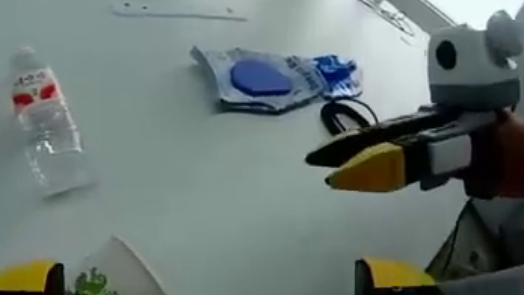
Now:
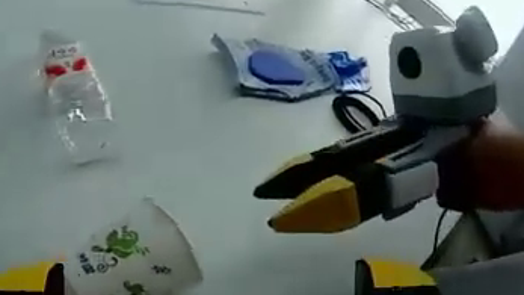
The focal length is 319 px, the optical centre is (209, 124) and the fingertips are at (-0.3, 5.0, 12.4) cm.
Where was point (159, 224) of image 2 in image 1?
[128, 266]
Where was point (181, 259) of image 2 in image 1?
out of view
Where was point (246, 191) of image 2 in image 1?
[227, 212]
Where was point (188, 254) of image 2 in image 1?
out of view
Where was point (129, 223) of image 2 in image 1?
[97, 265]
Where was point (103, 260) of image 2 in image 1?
out of view
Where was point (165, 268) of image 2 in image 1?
out of view
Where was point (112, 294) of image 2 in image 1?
out of view
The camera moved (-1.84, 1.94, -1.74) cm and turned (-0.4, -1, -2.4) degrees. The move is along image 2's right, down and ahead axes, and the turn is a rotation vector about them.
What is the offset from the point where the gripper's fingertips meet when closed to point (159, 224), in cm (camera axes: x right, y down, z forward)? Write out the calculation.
Match in image 1: (128, 266)
Lens distortion: too large to triangulate
Depth by eye ≈ 19.8 cm
Right of the camera ≈ -3.3 cm
Down from the camera ≈ 6.5 cm
Offset = (right, down, depth) − fingertips = (-3.3, 6.5, 19.8) − (-0.3, 5.0, 12.4) = (-3.0, 1.5, 7.4) cm
Between the fingers? no
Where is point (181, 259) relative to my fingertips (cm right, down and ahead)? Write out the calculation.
Match in image 1: out of view, so can't triangulate
Depth by eye ≈ 19.2 cm
Right of the camera ≈ -1.8 cm
Down from the camera ≈ 8.7 cm
Offset = (right, down, depth) − fingertips = (-1.8, 8.7, 19.2) − (-0.3, 5.0, 12.4) = (-1.5, 3.7, 6.8) cm
Between the fingers? no
